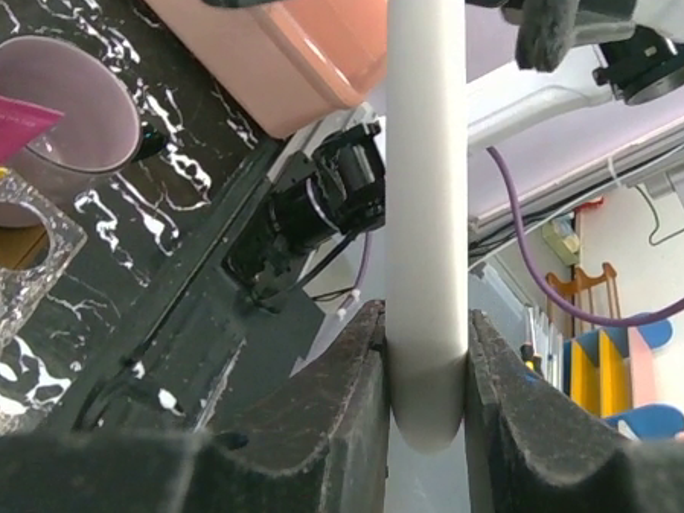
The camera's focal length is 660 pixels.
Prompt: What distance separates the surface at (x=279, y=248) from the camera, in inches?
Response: 25.1 in.

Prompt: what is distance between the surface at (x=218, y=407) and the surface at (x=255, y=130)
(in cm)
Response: 29.7 cm.

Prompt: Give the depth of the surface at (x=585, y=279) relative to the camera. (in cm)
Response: 333.7 cm.

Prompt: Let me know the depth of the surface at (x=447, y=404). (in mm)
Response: 118 mm.

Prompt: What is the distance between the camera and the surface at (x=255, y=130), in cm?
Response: 69.4 cm.

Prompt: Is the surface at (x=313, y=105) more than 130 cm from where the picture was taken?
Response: No.

